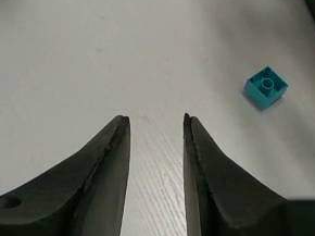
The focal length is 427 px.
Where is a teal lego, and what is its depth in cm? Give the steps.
Pixel: (266, 87)
Endpoints: (250, 100), (279, 76)
Apparent size = sqrt((279 - 250)^2 + (100 - 76)^2) = 38 px
Physical size: about 4.0 cm
Distance from the camera = focal length * physical size / apparent size = 427 * 4.0 / 38 = 44.9 cm
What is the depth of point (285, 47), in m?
0.503
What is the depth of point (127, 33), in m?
0.500
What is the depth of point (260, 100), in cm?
44.9
